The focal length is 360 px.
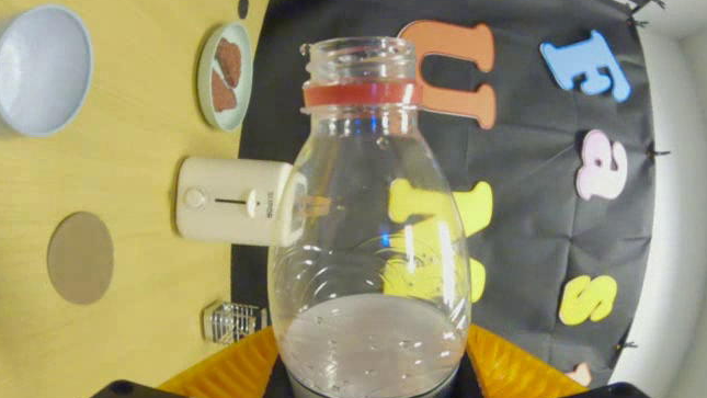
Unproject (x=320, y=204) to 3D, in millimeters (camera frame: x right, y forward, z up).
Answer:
(-9, 97, -2)

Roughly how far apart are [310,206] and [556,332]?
1238 mm

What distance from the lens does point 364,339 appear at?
0.095m

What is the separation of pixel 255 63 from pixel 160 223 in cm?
55.4

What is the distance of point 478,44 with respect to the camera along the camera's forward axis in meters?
0.919

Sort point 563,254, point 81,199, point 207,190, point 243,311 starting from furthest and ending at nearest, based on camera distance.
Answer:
point 563,254 → point 243,311 → point 207,190 → point 81,199

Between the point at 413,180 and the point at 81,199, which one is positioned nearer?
the point at 413,180

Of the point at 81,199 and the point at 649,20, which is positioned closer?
the point at 81,199

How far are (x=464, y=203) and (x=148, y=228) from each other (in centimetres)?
75.4

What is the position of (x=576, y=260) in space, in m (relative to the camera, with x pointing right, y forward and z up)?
(0.715, 0.992, -0.239)

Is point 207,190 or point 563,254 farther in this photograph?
point 563,254

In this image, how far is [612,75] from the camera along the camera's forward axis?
3.323 feet

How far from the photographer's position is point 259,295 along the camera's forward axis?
828mm

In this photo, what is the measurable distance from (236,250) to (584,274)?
106.9 centimetres

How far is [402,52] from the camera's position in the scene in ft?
0.305

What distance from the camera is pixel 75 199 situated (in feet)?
0.983

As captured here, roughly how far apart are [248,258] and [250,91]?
17.24 inches

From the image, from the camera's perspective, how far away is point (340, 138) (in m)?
0.097

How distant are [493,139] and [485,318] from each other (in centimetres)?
59.0

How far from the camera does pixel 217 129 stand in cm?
64.3

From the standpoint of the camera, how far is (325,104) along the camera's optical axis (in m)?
0.095

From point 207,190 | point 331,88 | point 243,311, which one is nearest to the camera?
point 331,88

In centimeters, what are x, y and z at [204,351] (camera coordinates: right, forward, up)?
(-28.9, 59.4, -33.8)
